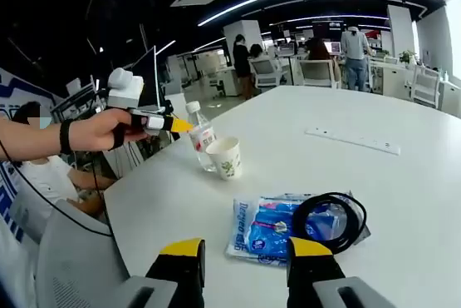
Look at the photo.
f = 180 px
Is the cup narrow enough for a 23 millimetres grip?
no
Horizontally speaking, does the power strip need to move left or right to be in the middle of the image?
left
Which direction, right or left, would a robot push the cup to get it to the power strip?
right
